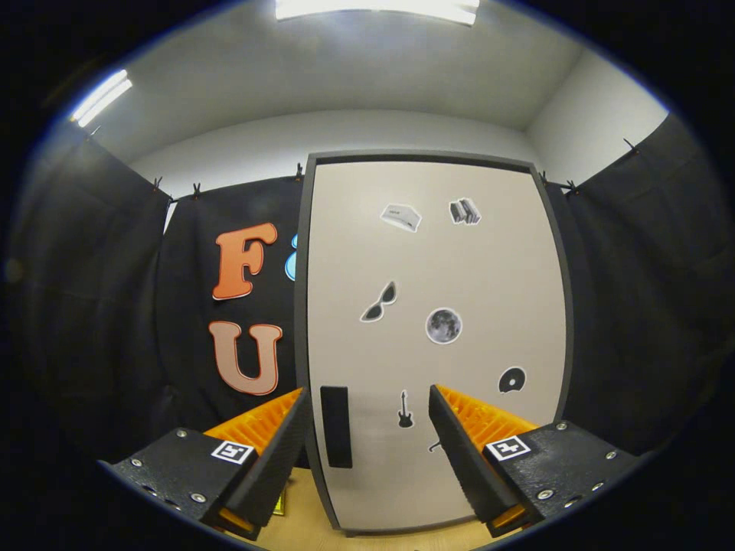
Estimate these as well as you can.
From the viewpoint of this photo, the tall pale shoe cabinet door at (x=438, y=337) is 29 cm away.
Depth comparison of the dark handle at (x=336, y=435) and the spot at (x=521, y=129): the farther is the spot at (x=521, y=129).
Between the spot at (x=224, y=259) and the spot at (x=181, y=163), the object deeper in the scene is the spot at (x=181, y=163).
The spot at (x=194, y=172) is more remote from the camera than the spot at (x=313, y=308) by 132 cm.
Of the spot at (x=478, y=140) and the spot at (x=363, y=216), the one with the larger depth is the spot at (x=478, y=140).
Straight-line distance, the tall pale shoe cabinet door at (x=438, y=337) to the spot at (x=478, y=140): 212 cm.
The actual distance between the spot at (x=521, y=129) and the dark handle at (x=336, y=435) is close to 279 cm.
